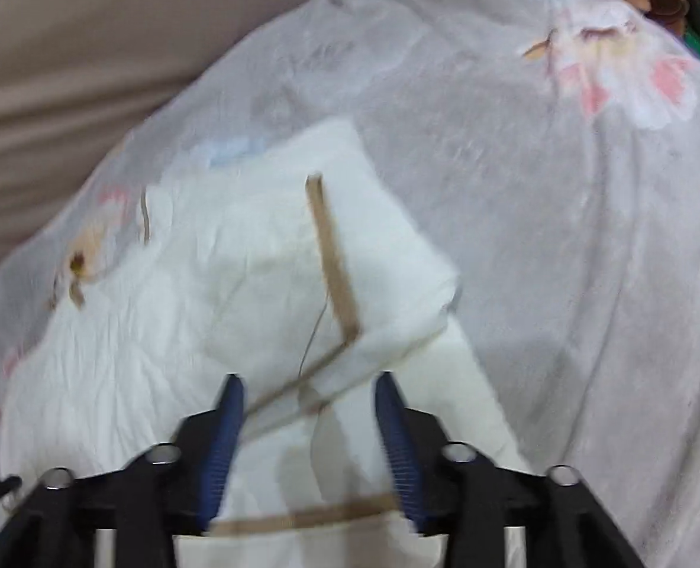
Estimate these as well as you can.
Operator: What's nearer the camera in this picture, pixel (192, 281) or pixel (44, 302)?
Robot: pixel (192, 281)
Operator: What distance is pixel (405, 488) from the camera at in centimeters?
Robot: 8.0cm
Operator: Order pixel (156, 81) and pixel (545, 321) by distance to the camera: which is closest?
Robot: pixel (545, 321)
